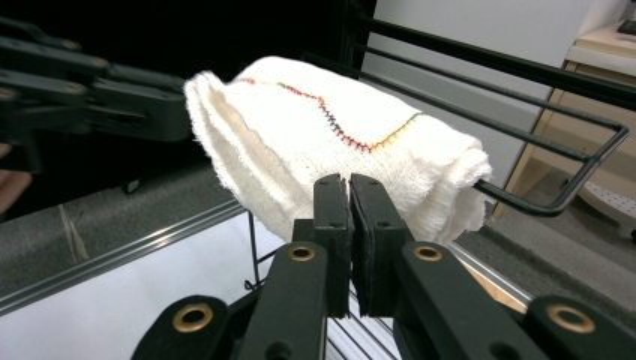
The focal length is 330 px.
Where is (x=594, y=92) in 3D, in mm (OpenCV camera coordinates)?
(631, -199, 736)

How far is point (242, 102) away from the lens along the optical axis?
15.3 centimetres

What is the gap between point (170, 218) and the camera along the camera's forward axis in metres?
1.374

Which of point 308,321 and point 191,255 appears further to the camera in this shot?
point 191,255

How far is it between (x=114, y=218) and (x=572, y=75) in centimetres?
160.2

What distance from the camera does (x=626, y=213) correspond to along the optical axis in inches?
51.14

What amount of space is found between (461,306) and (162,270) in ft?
1.340

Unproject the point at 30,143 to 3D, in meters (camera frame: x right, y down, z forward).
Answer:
(-0.115, -0.015, 0.130)

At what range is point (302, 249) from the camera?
70 millimetres

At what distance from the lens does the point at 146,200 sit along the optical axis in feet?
4.719

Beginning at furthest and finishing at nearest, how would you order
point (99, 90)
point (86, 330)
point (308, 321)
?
point (86, 330)
point (99, 90)
point (308, 321)

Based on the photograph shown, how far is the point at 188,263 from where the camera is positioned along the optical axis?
0.403 metres

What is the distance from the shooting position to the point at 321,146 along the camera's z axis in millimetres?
122

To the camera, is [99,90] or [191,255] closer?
[99,90]

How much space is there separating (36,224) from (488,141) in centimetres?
182.1

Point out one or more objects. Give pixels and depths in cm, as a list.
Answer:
- cloth [323, 141]: 12.3 cm

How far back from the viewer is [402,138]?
0.333 ft

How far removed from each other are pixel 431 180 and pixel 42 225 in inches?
64.94
